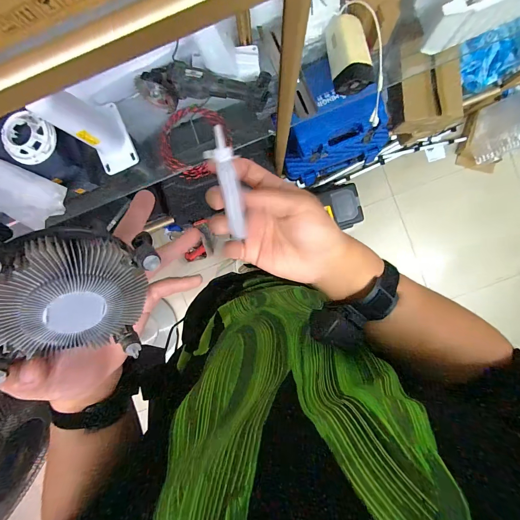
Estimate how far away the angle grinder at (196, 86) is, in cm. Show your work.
Endpoints: (135, 86), (274, 85)
Actual span ≈ 35.1 cm
Apparent span = √((274 − 135)² + (86 − 85)²) = 139 px
Focal length ≈ 280 px
Depth = focal length × actual span / apparent span = 280 × 35.1 / 139 = 70.7 cm
